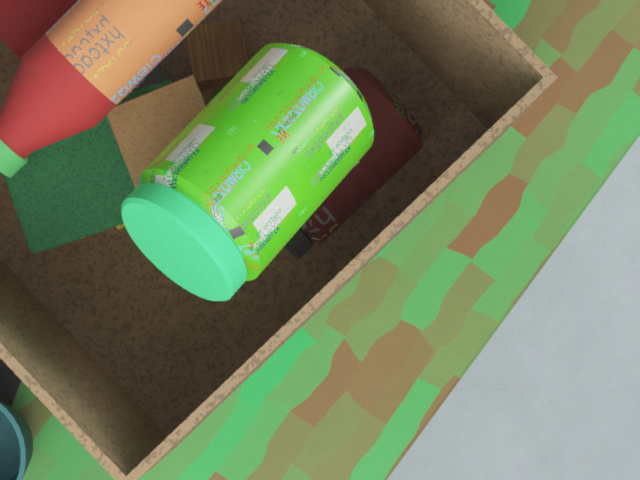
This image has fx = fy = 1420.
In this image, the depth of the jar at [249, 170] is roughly 70.2 cm.
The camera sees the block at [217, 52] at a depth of 90.2 cm.
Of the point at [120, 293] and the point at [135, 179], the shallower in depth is the point at [135, 179].
